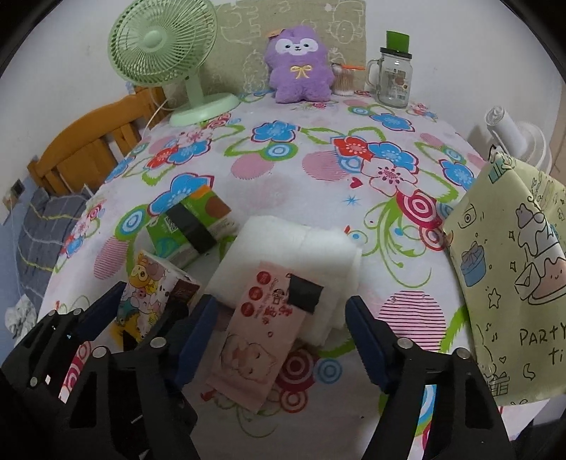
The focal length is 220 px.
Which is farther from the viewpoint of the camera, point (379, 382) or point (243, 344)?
point (243, 344)

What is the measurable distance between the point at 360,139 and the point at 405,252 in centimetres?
19.0

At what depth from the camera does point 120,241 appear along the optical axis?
19.8 centimetres

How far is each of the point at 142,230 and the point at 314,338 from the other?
0.202 m

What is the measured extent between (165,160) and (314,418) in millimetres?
367

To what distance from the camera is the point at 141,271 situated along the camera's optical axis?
0.122 m

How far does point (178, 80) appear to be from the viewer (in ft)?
0.964

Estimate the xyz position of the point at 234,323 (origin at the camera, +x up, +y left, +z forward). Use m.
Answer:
(-0.048, 0.028, 0.122)

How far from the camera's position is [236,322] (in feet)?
0.401

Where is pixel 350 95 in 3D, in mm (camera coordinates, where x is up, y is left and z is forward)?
(349, -163, 414)

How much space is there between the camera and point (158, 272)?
119 mm

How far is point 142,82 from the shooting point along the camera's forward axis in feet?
0.862

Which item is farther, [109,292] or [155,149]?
[155,149]

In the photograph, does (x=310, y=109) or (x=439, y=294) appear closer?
(x=439, y=294)

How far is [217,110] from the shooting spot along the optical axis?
1.258 feet

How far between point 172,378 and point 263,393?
0.215 ft

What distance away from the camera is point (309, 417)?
98 millimetres

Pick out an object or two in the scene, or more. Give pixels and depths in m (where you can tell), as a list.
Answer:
- yellow-green cartoon gift bag (513, 269)
- pink tissue pack (262, 336): 0.115 m
- white folded cloth (301, 248): 0.139 m
